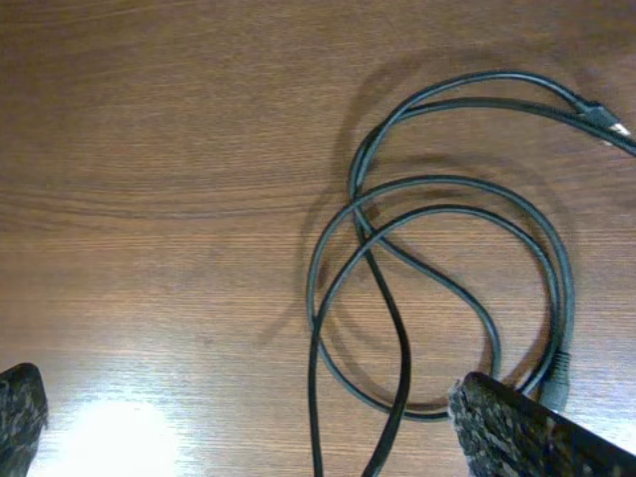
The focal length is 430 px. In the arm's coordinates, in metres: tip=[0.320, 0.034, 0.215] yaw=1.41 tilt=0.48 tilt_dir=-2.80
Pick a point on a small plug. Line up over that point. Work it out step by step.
Small plug: pixel (557, 384)
Going straight down, the gripper lands at: (331, 274)
Offset right in the picture ~ 0.149 m
Offset up in the picture ~ -0.067 m
Picture right, in the arm's axes = (cos(yaw), sin(yaw)) = (cos(1.41), sin(1.41)) = (0.160, 0.987)
Picture up, in the arm's axes = (-sin(yaw), cos(yaw)) = (-0.987, 0.160)
Move = offset right * picture right + offset up * picture up = 0.149 * (0.160, 0.987) + (-0.067) * (-0.987, 0.160) = (0.090, 0.136) m
New position = tip + move = (0.320, 0.034) + (0.090, 0.136) = (0.410, 0.170) m
Length of the move = sqrt(0.090**2 + 0.136**2) = 0.163 m
Lined up to begin with (within 0.02 m)? 0.163 >= 0.02, so no
